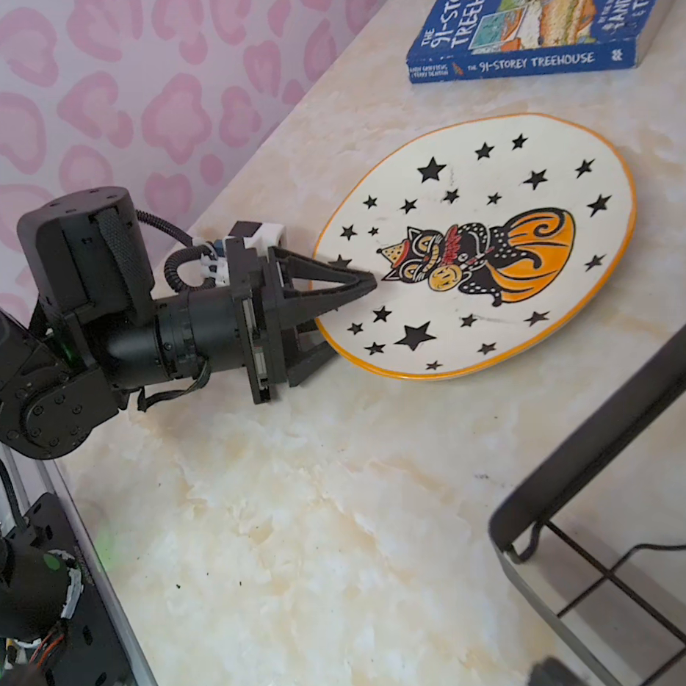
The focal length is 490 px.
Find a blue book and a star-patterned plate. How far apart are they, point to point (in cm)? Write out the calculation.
Blue book: pixel (515, 20), depth: about 41.8 cm
Star-patterned plate: pixel (486, 222), depth: about 35.8 cm
Gap across the image: about 18.9 cm
Depth gap = 41.8 - 35.8 = 6.0 cm
Straight-line distance = sqrt(gap across the image^2 + depth gap^2) = sqrt(18.9^2 + 6.0^2) = 19.8 cm
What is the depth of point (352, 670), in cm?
27.6
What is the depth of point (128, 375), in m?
0.343
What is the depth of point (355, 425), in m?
0.346
